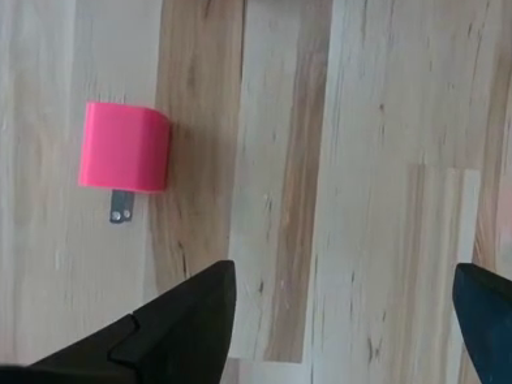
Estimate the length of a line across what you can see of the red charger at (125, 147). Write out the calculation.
Physical span ~ 5.7 cm
Opposite edges: (119, 223), (129, 105)
Span in the image = sqrt((129 - 119)**2 + (223 - 105)**2) = 118 px
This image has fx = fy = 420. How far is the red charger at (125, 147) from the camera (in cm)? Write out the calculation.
Depth = focal length * physical span / span in the image = 420 * 5.7 / 118 = 20.3 cm
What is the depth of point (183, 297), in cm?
8.3
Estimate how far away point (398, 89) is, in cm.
22.3
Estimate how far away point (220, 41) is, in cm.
21.8
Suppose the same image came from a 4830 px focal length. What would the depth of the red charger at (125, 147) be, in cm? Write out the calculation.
Depth = focal length * physical span / span in the image = 4830 * 5.7 / 118 = 233.3 cm
